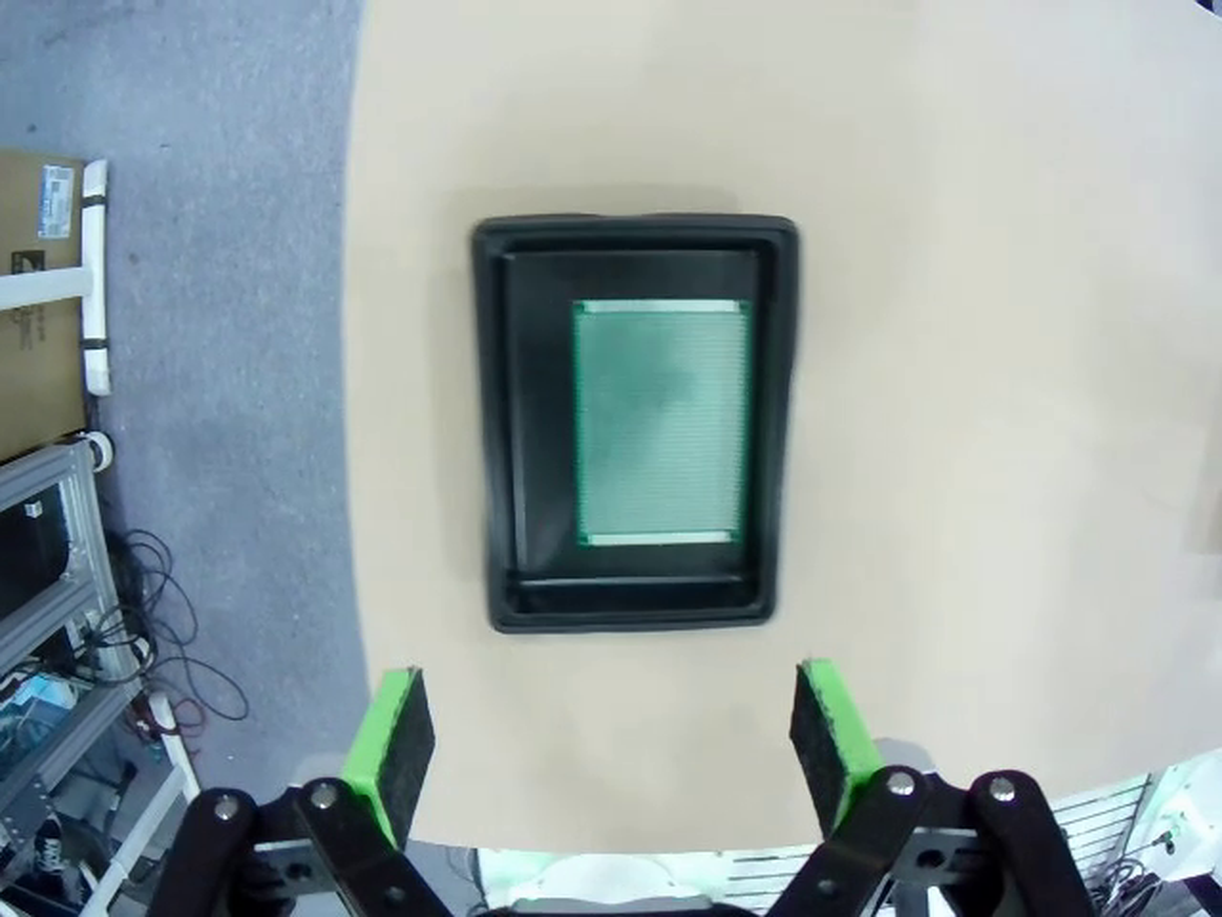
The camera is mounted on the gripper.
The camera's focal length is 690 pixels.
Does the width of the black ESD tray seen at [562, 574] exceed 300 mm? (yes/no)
No
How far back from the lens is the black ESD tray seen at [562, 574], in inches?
13.6
